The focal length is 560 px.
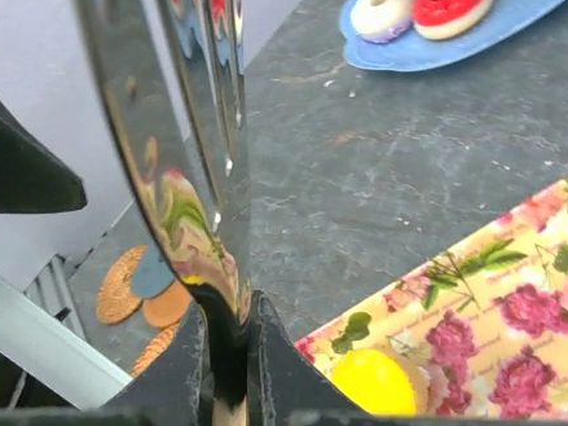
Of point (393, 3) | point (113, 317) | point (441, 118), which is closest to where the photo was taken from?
point (441, 118)

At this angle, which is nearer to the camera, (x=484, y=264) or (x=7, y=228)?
(x=484, y=264)

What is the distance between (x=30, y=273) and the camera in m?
0.784

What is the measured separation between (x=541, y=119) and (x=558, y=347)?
172 millimetres

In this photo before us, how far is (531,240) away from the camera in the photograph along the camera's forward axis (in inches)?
13.81

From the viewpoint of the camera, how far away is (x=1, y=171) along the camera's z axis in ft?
0.771

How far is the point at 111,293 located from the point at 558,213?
0.461 meters

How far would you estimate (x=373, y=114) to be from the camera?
1.711 feet

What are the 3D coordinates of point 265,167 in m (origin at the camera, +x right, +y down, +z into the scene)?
(-0.020, -0.046, 0.581)

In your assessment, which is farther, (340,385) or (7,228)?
(7,228)

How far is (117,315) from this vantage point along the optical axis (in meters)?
0.588

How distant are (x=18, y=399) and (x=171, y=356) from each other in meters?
0.452

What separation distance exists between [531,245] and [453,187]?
0.082 m

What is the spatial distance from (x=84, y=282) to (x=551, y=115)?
0.543 meters

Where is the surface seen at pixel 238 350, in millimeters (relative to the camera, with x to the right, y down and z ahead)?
(-9, 26, 102)

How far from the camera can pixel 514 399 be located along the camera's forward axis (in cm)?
30.0

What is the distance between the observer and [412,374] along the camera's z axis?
0.306 metres

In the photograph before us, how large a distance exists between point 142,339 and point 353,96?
0.316 metres

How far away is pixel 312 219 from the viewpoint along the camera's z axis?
490 mm

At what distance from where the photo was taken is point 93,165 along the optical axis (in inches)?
30.34

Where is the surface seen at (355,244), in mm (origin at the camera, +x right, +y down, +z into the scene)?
(54, 25, 443)

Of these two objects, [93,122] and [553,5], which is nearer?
[553,5]

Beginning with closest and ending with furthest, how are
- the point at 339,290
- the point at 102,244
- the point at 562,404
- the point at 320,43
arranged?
the point at 562,404
the point at 339,290
the point at 320,43
the point at 102,244
